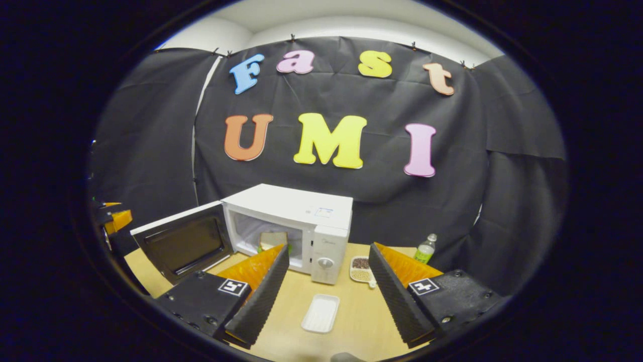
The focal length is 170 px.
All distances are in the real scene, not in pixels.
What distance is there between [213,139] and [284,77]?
0.66 m

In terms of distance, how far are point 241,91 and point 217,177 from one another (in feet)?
2.19

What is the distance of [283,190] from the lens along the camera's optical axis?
2.244 ft

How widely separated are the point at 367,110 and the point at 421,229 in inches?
30.79

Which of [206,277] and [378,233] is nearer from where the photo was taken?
[206,277]

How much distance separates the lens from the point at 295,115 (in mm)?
793

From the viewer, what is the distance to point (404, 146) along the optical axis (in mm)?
719

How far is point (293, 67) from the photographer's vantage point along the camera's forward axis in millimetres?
706

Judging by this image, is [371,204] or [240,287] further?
[371,204]

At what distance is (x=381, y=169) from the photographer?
765 mm

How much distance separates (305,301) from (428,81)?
127.5 cm

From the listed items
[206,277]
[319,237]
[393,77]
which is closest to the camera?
[206,277]

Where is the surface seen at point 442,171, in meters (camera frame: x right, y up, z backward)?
(0.615, 0.078, -0.669)

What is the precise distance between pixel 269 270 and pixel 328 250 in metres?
0.32

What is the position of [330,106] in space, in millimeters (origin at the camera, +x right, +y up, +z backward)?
(36, 477, -769)

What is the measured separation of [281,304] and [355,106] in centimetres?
100.5

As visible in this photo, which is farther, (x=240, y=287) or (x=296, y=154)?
(x=296, y=154)

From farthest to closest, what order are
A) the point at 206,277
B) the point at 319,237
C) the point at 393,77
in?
the point at 393,77 > the point at 319,237 > the point at 206,277

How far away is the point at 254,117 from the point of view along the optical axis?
0.81 meters

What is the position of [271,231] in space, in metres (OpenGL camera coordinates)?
(-0.229, -0.227, -0.653)

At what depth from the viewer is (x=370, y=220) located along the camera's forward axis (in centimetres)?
80.9

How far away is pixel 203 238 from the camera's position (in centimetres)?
37.4

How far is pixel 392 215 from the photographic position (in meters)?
0.78
